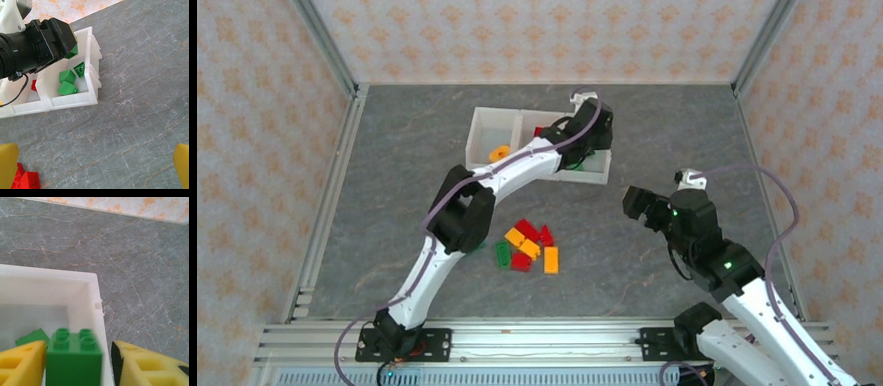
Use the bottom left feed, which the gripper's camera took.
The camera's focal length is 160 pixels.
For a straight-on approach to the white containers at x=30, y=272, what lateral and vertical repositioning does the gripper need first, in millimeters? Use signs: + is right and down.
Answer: (-41, -29)
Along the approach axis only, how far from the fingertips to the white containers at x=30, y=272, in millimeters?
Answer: 59
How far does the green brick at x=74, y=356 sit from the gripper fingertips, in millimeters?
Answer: 15
